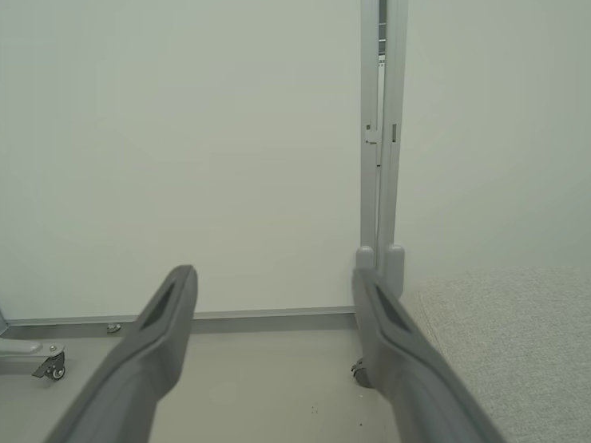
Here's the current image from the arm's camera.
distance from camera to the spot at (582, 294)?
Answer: 451 mm
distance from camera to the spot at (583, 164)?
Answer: 831 mm
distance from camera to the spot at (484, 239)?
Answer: 892 mm
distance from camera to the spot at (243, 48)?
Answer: 768 mm
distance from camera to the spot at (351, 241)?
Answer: 904 mm
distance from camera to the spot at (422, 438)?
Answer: 67 mm
